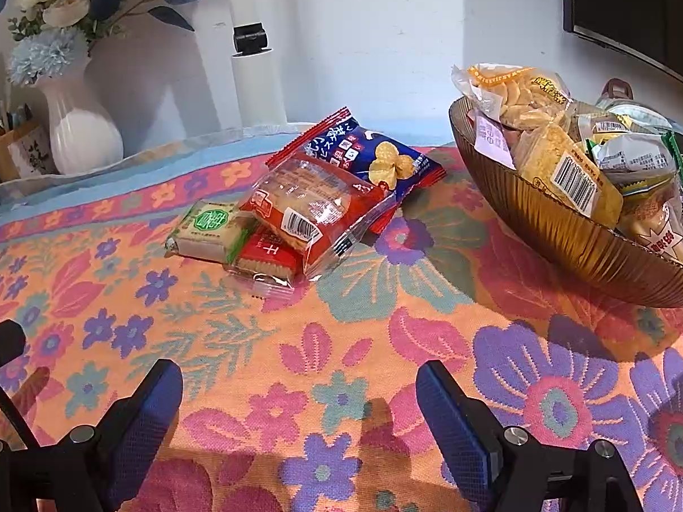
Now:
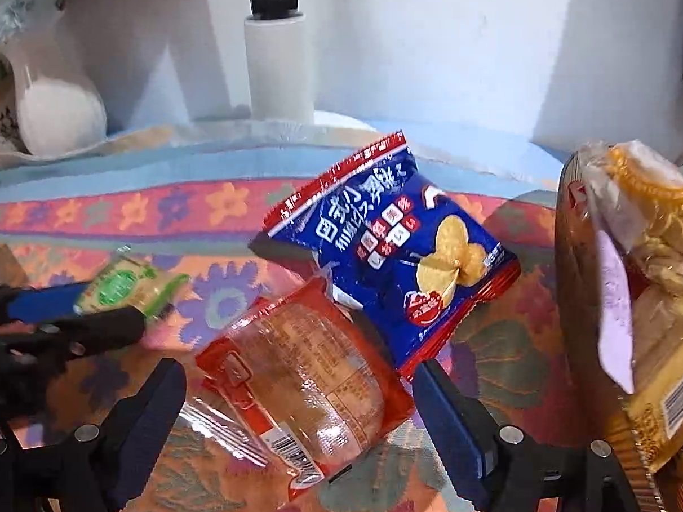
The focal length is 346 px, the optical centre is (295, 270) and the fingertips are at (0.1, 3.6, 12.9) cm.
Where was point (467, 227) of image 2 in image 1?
[396, 146]
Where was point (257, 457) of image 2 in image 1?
[283, 294]
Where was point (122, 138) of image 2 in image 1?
[140, 154]
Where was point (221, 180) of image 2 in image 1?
[229, 161]
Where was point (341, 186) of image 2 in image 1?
[312, 138]
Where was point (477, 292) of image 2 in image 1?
[414, 183]
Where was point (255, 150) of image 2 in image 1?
[250, 140]
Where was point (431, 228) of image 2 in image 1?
[371, 148]
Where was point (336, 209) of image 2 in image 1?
[310, 150]
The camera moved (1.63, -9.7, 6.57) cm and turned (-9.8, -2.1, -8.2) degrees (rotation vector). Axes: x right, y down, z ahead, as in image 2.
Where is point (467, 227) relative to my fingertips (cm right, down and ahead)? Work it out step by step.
Match in image 1: (396, 146)
Lens distortion: noticeable, but triangulation still works here
With the camera's turn undone = (396, 146) rotated by (9.8, 2.1, 8.2) degrees = (441, 91)
Disparity in y = 91 - 227 = -136 px
Pixels from centre = 91 - 270 = -179 px
Depth = (focal length × move down - pixels from centre × move ahead) / disparity = (346 × (-9.7) - (-179) × 6.57) / (-136) = (-3356.2 - (-1176.03)) / (-136) = -2180.17 / (-136) = 16.0 cm
Right of the camera ≈ 8.8 cm
Down from the camera ≈ -2.2 cm
Offset = (right, down, depth) - fingertips = (8.8, -2.2, 16.0) - (0.1, 3.6, 12.9) = (8.7, -5.8, 3.1) cm
Between the fingers? no
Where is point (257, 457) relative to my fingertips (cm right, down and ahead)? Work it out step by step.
Match in image 1: (283, 294)
Lens distortion: too large to triangulate
Estimated depth ≈ 13.0 cm
Right of the camera ≈ -1.6 cm
Down from the camera ≈ 7.9 cm
Offset = (right, down, depth) - fingertips = (-1.6, 7.9, 13.0) - (0.1, 3.6, 12.9) = (-1.7, 4.3, 0.1) cm
Between the fingers? no
